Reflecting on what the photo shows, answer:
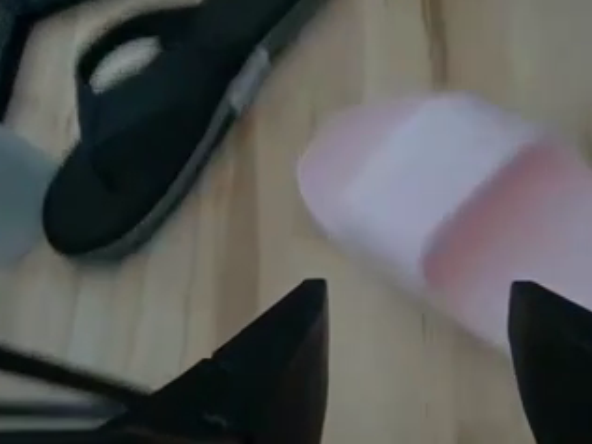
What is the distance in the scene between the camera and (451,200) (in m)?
0.25

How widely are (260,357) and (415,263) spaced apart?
0.614 ft

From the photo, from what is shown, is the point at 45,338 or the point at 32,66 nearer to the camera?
the point at 45,338

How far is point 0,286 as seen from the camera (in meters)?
0.47

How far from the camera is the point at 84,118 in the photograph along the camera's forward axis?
1.317 feet

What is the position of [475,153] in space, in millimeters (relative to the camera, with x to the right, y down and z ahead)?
(76, -29, 247)

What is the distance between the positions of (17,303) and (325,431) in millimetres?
265

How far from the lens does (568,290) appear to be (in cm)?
24.4

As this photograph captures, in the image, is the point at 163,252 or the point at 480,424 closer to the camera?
the point at 480,424

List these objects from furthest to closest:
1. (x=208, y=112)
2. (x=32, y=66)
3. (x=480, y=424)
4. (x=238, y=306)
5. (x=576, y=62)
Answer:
(x=32, y=66) → (x=208, y=112) → (x=238, y=306) → (x=576, y=62) → (x=480, y=424)

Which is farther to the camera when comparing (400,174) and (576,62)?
(576,62)

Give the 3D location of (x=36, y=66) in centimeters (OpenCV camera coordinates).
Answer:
(-23.2, -14.1, 56.9)

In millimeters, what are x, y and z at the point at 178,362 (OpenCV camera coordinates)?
(-68, 82, 365)

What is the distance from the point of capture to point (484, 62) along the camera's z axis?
338mm

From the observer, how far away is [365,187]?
0.932ft

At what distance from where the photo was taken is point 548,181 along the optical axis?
255 mm

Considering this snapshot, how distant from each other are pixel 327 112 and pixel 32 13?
36.4 cm

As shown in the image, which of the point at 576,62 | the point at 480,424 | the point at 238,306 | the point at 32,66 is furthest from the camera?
the point at 32,66

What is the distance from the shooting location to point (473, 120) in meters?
0.26

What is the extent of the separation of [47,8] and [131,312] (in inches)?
13.45

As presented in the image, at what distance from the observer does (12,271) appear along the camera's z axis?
0.47 metres

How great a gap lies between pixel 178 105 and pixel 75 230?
0.11 meters

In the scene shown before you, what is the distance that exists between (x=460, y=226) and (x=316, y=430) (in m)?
0.17
